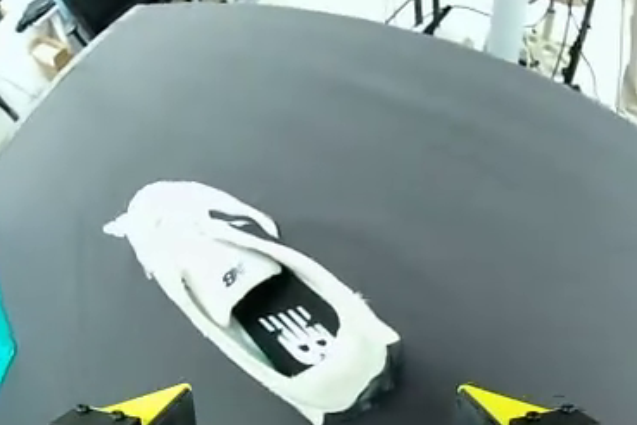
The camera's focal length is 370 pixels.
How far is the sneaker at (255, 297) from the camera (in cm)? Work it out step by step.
Real size ≈ 8.1 cm
Endpoints: (216, 344), (297, 250)
Size in pixels = √((297 - 216)² + (344 - 250)²) = 124 px
Depth = focal length × real size / size in pixels = 370 × 8.1 / 124 = 24.2 cm
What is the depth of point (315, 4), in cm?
192.5
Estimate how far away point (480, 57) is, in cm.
38.7
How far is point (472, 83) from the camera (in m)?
0.37
